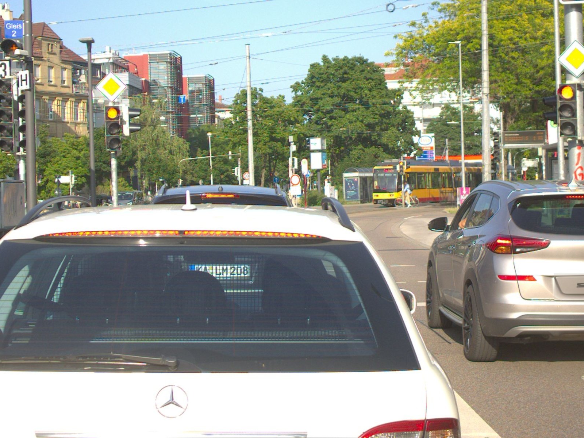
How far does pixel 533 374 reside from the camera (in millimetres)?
10587

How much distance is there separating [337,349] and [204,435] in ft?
1.72

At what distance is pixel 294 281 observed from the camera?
373cm

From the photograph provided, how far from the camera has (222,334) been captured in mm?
3356

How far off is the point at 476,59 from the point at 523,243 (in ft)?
224

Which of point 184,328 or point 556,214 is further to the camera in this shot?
point 556,214

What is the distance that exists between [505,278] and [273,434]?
24.2 feet

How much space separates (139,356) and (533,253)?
7494 millimetres

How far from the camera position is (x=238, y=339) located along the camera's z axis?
138 inches

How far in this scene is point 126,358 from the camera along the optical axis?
333cm

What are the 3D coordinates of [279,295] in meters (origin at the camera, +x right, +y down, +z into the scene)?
(-0.04, 0.22, 3.56)

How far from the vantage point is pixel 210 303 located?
161 inches

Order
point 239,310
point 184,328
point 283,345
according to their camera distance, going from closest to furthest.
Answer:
point 184,328 < point 239,310 < point 283,345

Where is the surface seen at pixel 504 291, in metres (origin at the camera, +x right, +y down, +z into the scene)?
(1.79, 0.60, 10.56)

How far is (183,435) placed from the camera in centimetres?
329

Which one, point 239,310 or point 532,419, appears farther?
point 532,419

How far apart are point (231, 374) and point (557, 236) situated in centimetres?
748

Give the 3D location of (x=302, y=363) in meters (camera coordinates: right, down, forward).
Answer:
(0.03, 0.39, 3.36)

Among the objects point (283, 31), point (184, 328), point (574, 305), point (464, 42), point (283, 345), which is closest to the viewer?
point (184, 328)

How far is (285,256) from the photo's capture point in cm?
373

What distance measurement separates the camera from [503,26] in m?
68.5

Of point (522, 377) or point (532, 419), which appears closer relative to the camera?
point (532, 419)

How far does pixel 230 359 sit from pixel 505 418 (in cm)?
566
